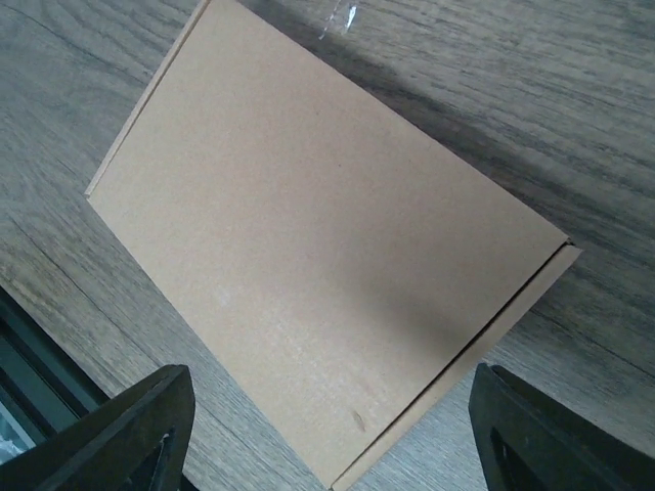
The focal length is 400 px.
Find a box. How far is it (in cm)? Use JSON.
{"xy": [346, 265], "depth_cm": 15.8}
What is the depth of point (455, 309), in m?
0.143
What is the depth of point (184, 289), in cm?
18.8
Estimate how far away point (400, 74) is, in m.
0.188
